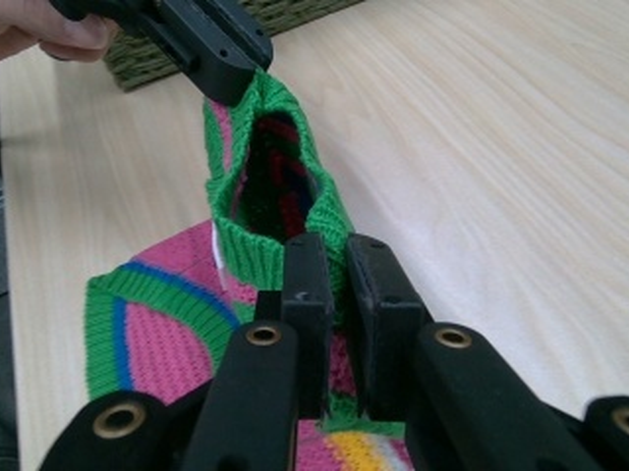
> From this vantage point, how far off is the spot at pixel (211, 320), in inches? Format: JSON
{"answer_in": 8.6}
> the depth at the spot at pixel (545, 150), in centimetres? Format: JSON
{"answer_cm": 26.9}
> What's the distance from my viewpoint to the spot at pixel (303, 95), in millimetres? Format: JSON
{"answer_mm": 320}
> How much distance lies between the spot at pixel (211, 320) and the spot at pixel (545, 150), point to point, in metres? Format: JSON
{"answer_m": 0.223}
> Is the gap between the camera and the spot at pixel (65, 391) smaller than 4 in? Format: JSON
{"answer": false}
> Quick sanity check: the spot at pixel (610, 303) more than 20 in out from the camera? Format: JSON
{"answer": false}
